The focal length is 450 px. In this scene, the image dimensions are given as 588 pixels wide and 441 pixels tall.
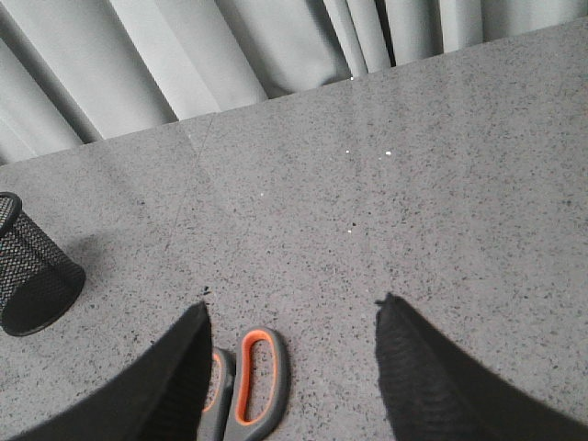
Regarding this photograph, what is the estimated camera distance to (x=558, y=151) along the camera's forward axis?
35.4cm

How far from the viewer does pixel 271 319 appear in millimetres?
324

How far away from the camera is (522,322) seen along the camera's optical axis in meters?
0.266

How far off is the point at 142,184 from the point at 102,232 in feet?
0.244

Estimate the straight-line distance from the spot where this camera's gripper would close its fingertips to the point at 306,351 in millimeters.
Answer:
189

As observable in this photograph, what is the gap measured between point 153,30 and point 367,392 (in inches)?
17.92

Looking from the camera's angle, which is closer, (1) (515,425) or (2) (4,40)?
(1) (515,425)

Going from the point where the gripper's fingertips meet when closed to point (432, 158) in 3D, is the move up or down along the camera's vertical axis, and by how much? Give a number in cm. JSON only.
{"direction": "up", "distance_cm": 7.8}

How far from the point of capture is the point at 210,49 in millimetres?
530

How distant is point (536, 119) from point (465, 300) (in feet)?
0.636

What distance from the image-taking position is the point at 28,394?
344mm

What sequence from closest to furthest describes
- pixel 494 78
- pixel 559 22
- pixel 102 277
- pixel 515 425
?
pixel 515 425 < pixel 102 277 < pixel 494 78 < pixel 559 22

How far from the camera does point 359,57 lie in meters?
0.538

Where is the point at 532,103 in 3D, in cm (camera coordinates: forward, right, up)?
(40.4, 20.9, 9.6)

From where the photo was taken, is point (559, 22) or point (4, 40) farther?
point (4, 40)

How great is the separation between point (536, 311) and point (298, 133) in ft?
0.982

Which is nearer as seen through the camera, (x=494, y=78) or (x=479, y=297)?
(x=479, y=297)

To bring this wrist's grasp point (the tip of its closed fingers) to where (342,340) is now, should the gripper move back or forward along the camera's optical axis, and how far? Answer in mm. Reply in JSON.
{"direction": "forward", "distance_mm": 177}

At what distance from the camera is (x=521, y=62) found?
0.456m

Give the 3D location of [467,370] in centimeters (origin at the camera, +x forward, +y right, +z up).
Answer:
(7.8, 2.9, -2.7)

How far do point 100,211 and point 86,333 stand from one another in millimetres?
171

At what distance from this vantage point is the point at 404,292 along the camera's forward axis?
305 millimetres

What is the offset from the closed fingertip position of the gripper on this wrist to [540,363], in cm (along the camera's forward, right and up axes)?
(13.0, 13.1, -5.1)

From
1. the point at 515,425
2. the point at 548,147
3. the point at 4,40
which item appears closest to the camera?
the point at 515,425

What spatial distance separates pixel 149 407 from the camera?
0.226 ft

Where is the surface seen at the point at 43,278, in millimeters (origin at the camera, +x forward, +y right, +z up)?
(383, -214, -57)

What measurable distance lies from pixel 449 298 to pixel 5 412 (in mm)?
334
